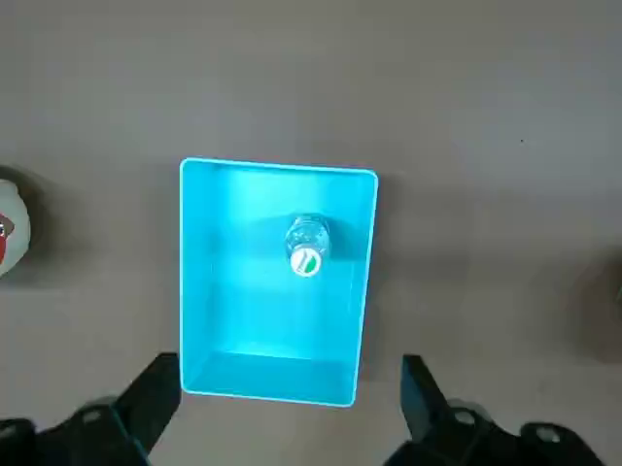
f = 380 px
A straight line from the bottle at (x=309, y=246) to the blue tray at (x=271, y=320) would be 232 mm long.
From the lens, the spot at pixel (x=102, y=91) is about 545 mm away.
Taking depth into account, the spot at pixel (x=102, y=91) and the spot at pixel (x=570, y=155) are 683 mm apart.
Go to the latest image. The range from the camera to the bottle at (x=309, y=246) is 420 mm.
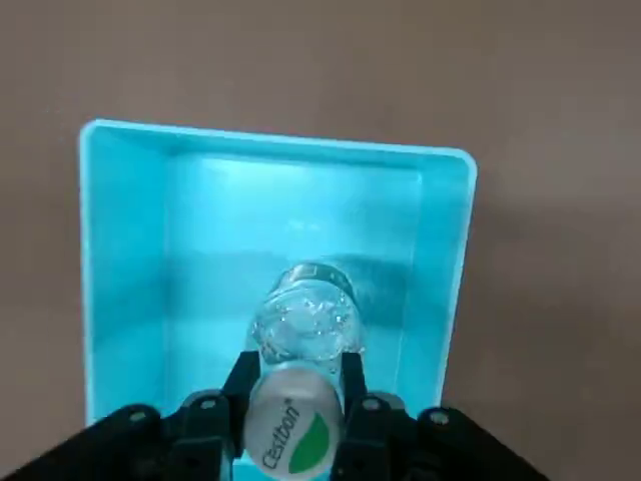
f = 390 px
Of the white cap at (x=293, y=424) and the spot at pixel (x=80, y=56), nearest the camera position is the white cap at (x=293, y=424).
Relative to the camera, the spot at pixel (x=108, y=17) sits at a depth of 321 mm.
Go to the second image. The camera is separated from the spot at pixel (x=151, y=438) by 101 mm.
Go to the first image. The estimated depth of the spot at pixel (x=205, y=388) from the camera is 529 mm.
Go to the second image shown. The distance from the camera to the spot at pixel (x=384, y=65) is 319 mm.
